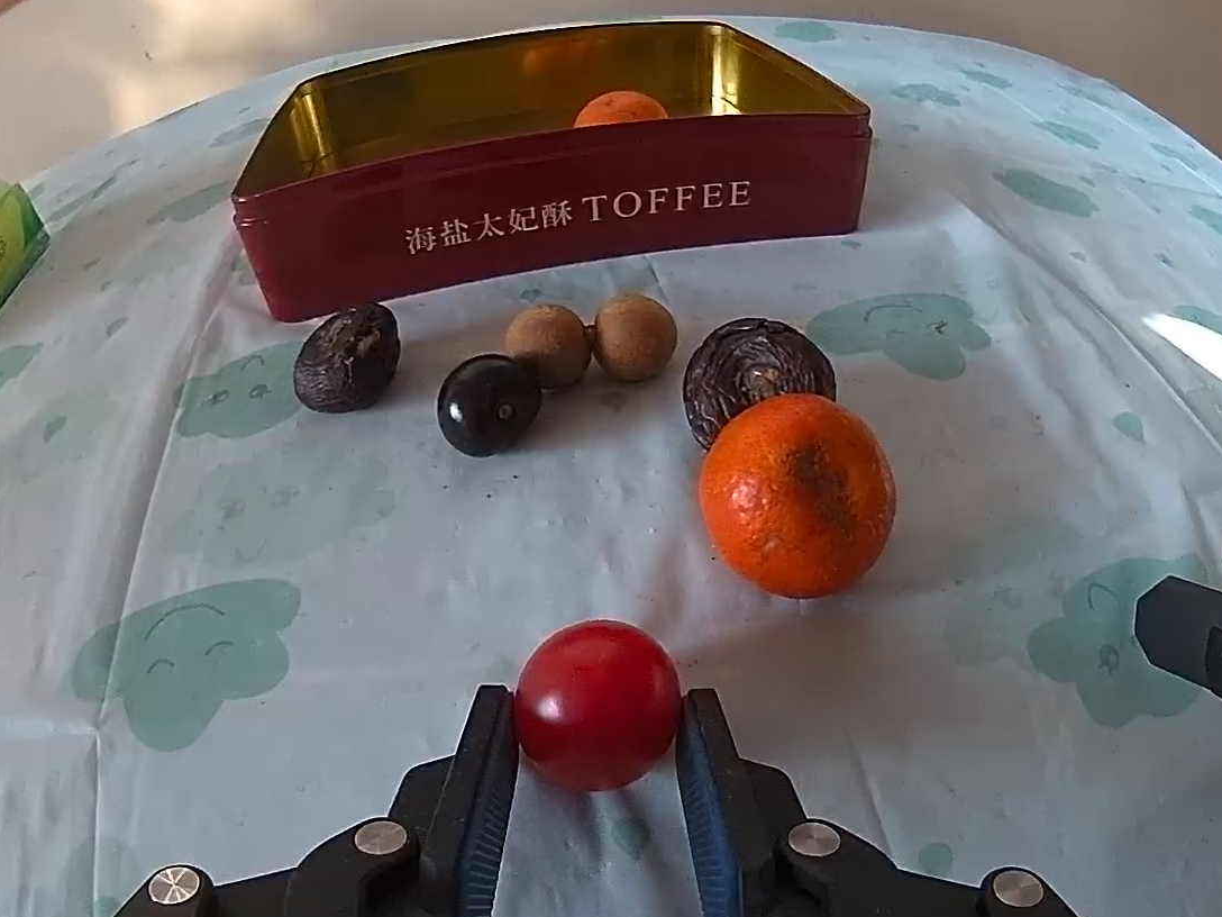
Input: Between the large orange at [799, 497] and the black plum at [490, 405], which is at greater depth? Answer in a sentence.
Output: I think the black plum.
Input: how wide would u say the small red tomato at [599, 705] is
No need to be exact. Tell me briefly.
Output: About 0.03 m.
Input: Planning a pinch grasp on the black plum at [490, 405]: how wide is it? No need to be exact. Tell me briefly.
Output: 0.03 m or so.
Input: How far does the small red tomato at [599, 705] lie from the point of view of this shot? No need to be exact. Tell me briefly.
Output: Close to 0.11 m.
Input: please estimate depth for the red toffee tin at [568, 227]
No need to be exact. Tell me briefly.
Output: Roughly 0.22 m from the viewpoint.
